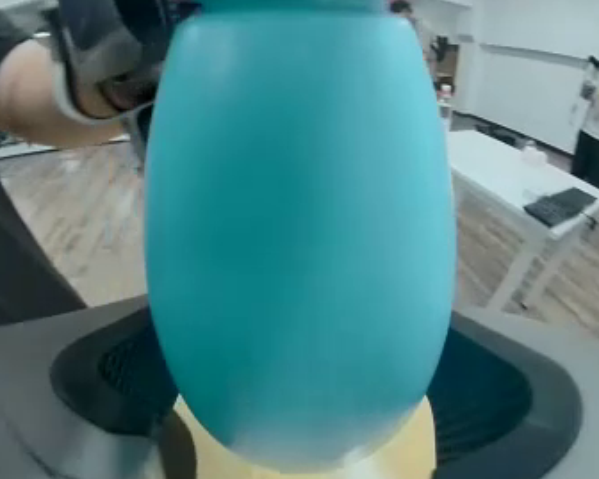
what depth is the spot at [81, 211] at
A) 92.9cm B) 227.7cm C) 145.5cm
B
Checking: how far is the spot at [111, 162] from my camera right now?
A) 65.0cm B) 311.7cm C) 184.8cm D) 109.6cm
B
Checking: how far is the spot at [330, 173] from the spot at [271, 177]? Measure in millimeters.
18mm
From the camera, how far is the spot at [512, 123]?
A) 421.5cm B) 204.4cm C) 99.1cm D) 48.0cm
A
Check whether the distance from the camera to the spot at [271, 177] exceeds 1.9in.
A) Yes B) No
A
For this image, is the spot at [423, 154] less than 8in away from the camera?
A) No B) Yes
B
